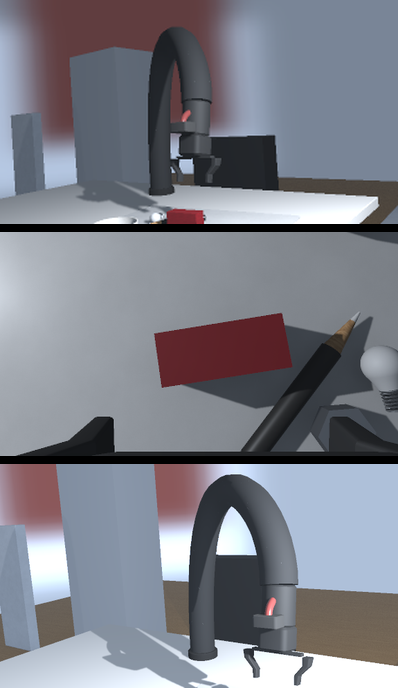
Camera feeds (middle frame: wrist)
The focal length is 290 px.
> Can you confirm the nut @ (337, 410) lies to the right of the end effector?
Yes
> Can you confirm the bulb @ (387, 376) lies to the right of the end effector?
Yes
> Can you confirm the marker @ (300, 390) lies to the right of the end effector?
Yes
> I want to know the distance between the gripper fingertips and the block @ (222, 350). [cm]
6.8 cm
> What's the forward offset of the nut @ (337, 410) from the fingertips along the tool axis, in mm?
80 mm
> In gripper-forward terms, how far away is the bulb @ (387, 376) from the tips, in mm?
77 mm
